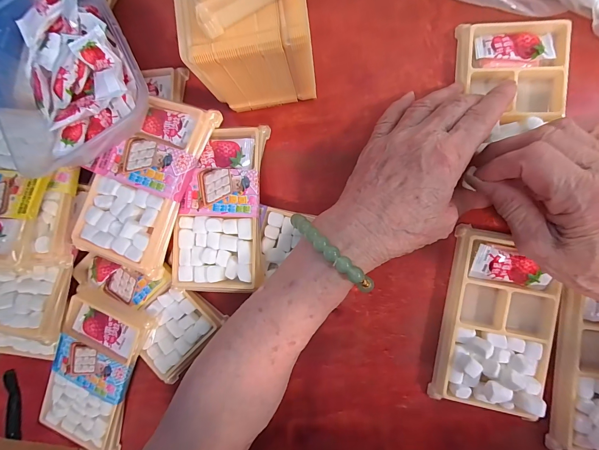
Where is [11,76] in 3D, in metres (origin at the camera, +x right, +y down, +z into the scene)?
(-0.247, -0.127, 0.253)

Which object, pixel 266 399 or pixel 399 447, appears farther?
pixel 399 447

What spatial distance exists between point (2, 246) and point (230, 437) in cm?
21.7

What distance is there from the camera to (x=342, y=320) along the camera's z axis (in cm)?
24.8

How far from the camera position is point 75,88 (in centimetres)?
22.9

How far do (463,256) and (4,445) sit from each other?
2.393ft

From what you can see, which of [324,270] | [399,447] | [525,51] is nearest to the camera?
[324,270]

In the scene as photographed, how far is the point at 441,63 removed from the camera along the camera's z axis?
24.0 centimetres

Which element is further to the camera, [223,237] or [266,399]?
[223,237]

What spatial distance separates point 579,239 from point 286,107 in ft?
0.725

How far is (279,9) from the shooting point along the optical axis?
6.93 inches

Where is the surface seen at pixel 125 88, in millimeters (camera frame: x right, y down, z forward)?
(-128, -100, 217)

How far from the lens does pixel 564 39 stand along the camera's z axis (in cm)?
21.9

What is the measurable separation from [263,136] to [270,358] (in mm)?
166

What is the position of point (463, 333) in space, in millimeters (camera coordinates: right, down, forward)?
(125, 83, 226)

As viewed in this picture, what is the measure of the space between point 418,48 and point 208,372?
0.972 ft

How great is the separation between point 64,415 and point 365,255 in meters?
0.300

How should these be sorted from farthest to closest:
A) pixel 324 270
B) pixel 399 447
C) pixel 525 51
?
pixel 399 447 → pixel 525 51 → pixel 324 270

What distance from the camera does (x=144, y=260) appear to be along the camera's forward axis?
21.8 cm

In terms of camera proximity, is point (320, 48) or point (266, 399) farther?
point (320, 48)

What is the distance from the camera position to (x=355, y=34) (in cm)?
25.2

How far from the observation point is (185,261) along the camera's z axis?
9.35 inches

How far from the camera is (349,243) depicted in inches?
7.18
